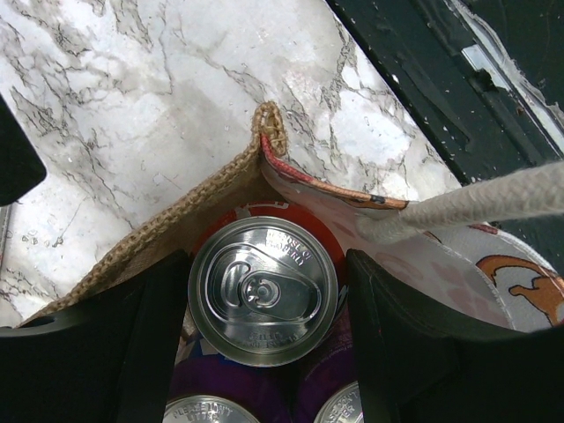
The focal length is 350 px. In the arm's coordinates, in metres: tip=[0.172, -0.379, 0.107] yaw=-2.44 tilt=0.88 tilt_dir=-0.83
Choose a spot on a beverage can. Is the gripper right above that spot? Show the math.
Beverage can: at (263, 291)
Going straight down, the gripper lands at: (268, 259)
Gap right in the image: about 0.001 m
Gap up in the image: about -0.008 m
Image right, in the arm's axes = (cos(yaw), sin(yaw)) = (cos(-2.44), sin(-2.44)) = (-0.764, -0.645)
Image up, in the arm's axes = (-sin(yaw), cos(yaw)) = (0.645, -0.764)
Move = gap right * image right + gap up * image up = 0.001 * (-0.764, -0.645) + (-0.008) * (0.645, -0.764) = (-0.006, 0.005) m
Goal = tip + move = (0.172, -0.379) + (-0.006, 0.005) = (0.166, -0.374) m
Length of the move = sqrt((-0.006)^2 + 0.005^2) = 0.008 m
Lined up (within 0.02 m)? 0.008 < 0.02, so yes
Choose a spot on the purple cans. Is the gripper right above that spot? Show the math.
Purple cans: at (207, 411)
Going straight down, the gripper lands at: (268, 259)
Gap right in the image: about -0.021 m
Gap up in the image: about -0.053 m
Image right, in the arm's axes = (cos(yaw), sin(yaw)) = (cos(-2.44), sin(-2.44)) = (-0.764, -0.645)
Image up, in the arm's axes = (-sin(yaw), cos(yaw)) = (0.645, -0.764)
Move = gap right * image right + gap up * image up = -0.021 * (-0.764, -0.645) + (-0.053) * (0.645, -0.764) = (-0.018, 0.054) m
Goal = tip + move = (0.172, -0.379) + (-0.018, 0.054) = (0.154, -0.325) m
Length of the move = sqrt((-0.018)^2 + 0.054^2) = 0.057 m
Lined up (within 0.02 m)? 0.057 >= 0.02, so no
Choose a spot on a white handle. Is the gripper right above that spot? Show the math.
White handle: at (477, 207)
Going straight down, the gripper lands at: (268, 259)
Gap right in the image: about 0.049 m
Gap up in the image: about 0.019 m
Image right, in the arm's axes = (cos(yaw), sin(yaw)) = (cos(-2.44), sin(-2.44)) = (-0.764, -0.645)
Image up, in the arm's axes = (-sin(yaw), cos(yaw)) = (0.645, -0.764)
Move = gap right * image right + gap up * image up = 0.049 * (-0.764, -0.645) + 0.019 * (0.645, -0.764) = (-0.025, -0.046) m
Goal = tip + move = (0.172, -0.379) + (-0.025, -0.046) = (0.147, -0.425) m
Length of the move = sqrt((-0.025)^2 + (-0.046)^2) = 0.052 m
Lined up (within 0.02 m)? 0.052 >= 0.02, so no
